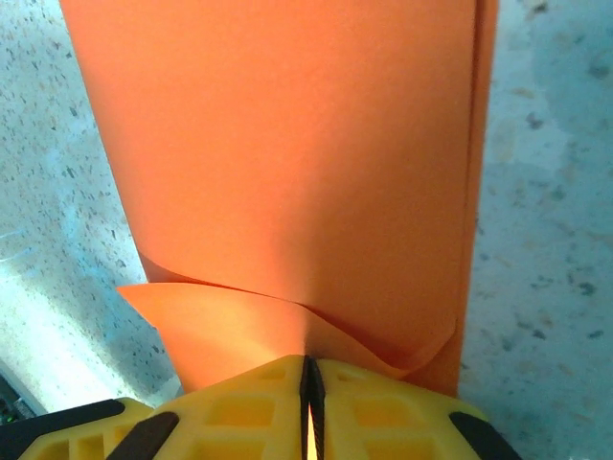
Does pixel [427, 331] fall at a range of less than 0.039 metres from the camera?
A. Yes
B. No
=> B
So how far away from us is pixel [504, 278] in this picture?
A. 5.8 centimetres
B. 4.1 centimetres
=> A
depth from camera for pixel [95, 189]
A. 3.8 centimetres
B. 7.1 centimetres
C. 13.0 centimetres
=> C
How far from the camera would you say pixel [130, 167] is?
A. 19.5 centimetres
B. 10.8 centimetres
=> B
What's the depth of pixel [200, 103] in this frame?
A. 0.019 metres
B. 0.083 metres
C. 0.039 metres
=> B
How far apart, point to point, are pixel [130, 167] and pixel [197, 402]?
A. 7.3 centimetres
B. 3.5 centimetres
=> A
